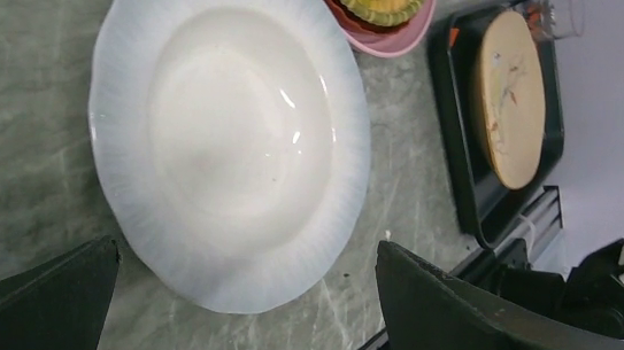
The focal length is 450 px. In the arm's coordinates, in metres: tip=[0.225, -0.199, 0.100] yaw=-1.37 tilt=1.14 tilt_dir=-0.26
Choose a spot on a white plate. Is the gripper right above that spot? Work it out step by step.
White plate: pixel (231, 123)
Going straight down, the gripper lands at: (162, 243)
Offset right in the picture: about 0.058 m
Offset up in the picture: about 0.065 m
Picture right, in the arm's axes = (cos(yaw), sin(yaw)) = (cos(-1.37), sin(-1.37)) = (0.199, -0.980)
Picture up, in the arm's axes = (-sin(yaw), cos(yaw)) = (0.980, 0.199)
Move = offset right * picture right + offset up * picture up = 0.058 * (0.199, -0.980) + 0.065 * (0.980, 0.199) = (0.075, -0.044) m
Goal = tip + move = (0.225, -0.199) + (0.075, -0.044) = (0.300, -0.243) m
Distance to move = sqrt(0.075^2 + (-0.044)^2) = 0.087 m
Lined up (within 0.02 m)? 0.087 >= 0.02, so no
